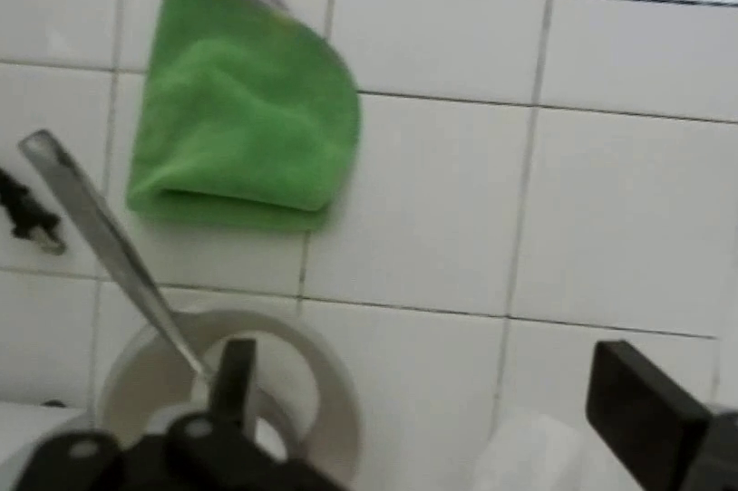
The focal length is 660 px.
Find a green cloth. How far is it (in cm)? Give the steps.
Position in the image: (248, 126)
Opposite edges: (230, 226), (271, 7)
Apparent size = sqrt((271 - 230)**2 + (226 - 7)**2) = 223 px
Physical size ~ 11.3 cm
Depth = focal length * physical size / apparent size = 660 * 11.3 / 223 = 33.4 cm
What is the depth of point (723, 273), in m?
0.35
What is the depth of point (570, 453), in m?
0.31
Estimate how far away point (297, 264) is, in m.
0.36
